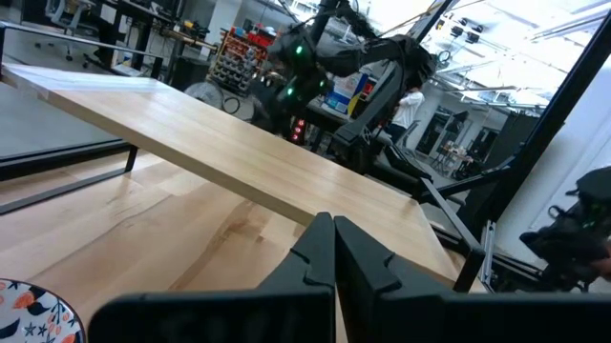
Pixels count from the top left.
What depth does the camera see pixel (596,101) at? Answer: Roughly 3.11 m
What depth does the camera see pixel (199,199) at? Answer: Roughly 0.51 m
If you measured from the camera, would pixel (31,78) or pixel (153,23) be closer? Answer: Pixel (31,78)
How far is pixel (423,250) from pixel (536,35)? Answer: Roughly 4.61 m
From where this photo was taken, how far away is pixel (423,250)? Answer: Roughly 0.30 m
Tell me the distance from the viewpoint to pixel (536,35). Answer: Roughly 3.67 m
